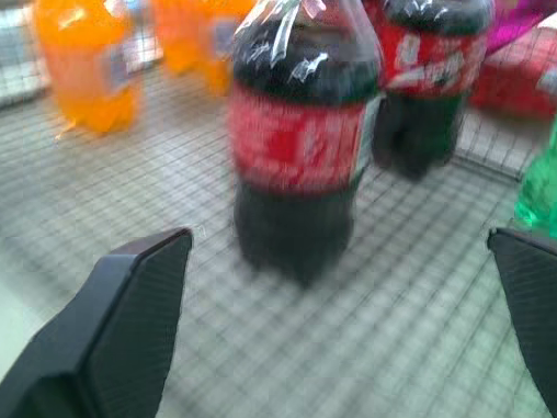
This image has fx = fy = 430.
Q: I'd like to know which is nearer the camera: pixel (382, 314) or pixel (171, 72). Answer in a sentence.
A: Measured from the camera, the closer of pixel (382, 314) and pixel (171, 72) is pixel (382, 314).
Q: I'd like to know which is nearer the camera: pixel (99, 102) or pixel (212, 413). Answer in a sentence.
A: Measured from the camera, the closer of pixel (99, 102) and pixel (212, 413) is pixel (212, 413).
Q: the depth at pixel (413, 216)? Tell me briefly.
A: Pixel (413, 216) sits 0.273 m from the camera.
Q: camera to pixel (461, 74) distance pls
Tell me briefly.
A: The scene depth at pixel (461, 74) is 0.249 m.
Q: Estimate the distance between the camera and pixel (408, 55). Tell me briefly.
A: Measured from the camera, pixel (408, 55) is 0.243 m away.
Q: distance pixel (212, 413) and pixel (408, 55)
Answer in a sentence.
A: In the real scene, pixel (212, 413) and pixel (408, 55) are separated by 0.208 m, point to point.
